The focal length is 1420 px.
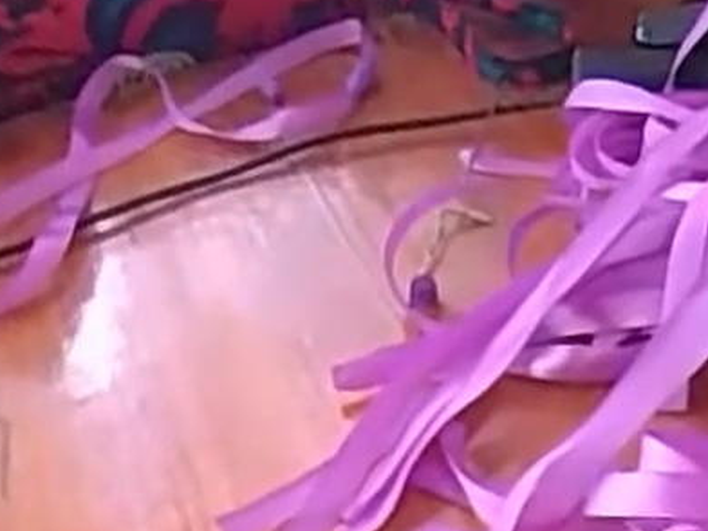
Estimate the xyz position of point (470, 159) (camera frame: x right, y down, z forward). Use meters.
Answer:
(0.040, -0.036, 0.482)

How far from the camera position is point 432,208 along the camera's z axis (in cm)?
46.0

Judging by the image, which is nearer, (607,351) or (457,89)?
(607,351)

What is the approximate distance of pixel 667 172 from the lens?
39.5 centimetres

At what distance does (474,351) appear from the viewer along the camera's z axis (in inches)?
14.80

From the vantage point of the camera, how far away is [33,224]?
50.5 centimetres

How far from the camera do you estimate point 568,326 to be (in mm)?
379

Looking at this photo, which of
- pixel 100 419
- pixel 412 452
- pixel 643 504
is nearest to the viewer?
pixel 643 504

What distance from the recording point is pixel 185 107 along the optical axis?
55.1cm

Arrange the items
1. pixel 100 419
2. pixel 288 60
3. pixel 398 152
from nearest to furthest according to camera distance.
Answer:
pixel 100 419 → pixel 398 152 → pixel 288 60

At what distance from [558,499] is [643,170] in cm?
11.4

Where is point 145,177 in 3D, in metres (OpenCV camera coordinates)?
(-0.076, -0.032, 0.526)

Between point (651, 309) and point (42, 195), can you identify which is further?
point (42, 195)

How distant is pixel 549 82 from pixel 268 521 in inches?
8.60

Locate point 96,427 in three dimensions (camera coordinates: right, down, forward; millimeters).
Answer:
(-71, 45, 405)

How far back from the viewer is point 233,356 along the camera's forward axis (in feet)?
1.342

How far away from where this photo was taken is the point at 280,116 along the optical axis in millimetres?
526

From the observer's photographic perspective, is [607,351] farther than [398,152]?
No

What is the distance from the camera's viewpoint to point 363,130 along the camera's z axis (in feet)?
1.677

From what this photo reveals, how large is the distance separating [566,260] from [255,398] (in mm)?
93

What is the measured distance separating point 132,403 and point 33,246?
108mm

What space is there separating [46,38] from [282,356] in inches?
8.80

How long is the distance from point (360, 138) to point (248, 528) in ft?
0.648
